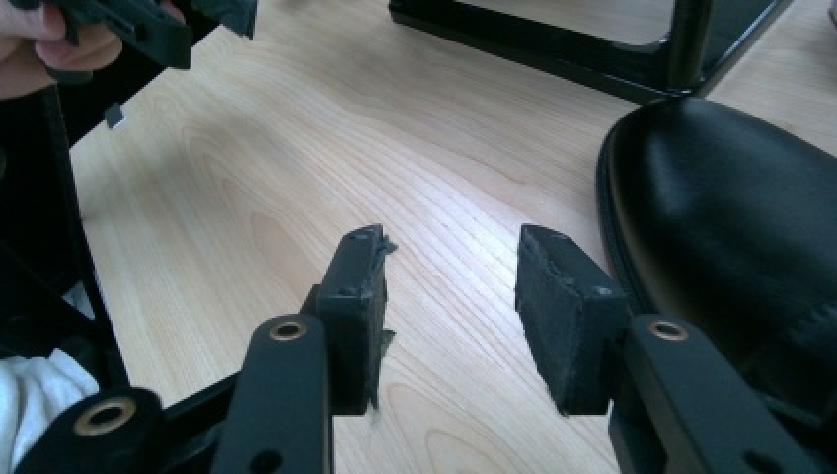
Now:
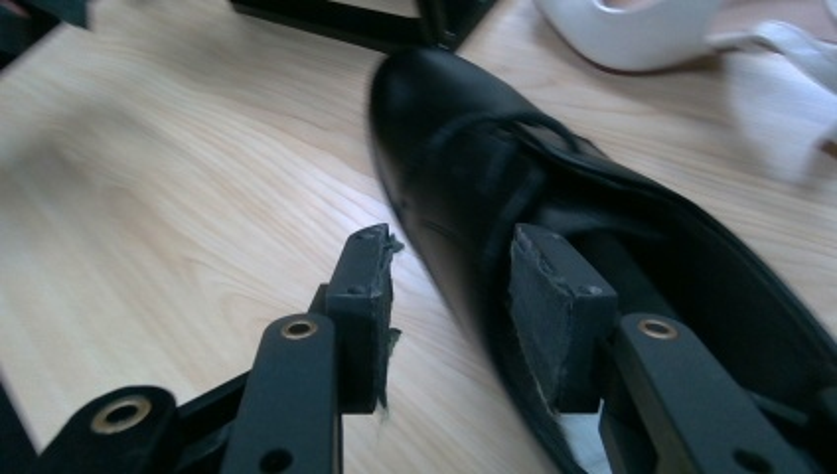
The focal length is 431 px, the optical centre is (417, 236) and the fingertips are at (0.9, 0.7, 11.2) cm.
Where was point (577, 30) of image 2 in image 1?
out of view
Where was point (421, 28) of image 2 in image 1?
[666, 72]
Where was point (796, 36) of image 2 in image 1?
out of view
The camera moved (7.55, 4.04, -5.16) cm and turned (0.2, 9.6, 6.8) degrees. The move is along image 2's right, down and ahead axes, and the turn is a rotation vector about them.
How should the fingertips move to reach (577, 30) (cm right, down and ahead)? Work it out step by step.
Same point in image 1: out of view, so can't triangulate
Depth by eye ≈ 25.7 cm
Right of the camera = (x − centre x) × depth ÷ focal length = (577 − 417) × 25.7 ÷ 431 = 9.5 cm
Down from the camera = (y − centre y) × depth ÷ focal length = (30 − 236) × 25.7 ÷ 431 = -12.3 cm
From the fingertips = (right, down, depth) − fingertips = (9.5, -12.3, 25.7) − (0.9, 0.7, 11.2) = (8.6, -13.0, 14.5) cm
Is that point where the fingertips would close? no
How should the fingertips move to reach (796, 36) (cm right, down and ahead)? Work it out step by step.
Same point in image 1: out of view, so can't triangulate
Depth by eye ≈ 17.8 cm
Right of the camera ≈ 15.8 cm
Down from the camera ≈ -8.3 cm
From the fingertips = (right, down, depth) − fingertips = (15.8, -8.3, 17.8) − (0.9, 0.7, 11.2) = (14.9, -9.0, 6.6) cm
Is that point where the fingertips would close? no
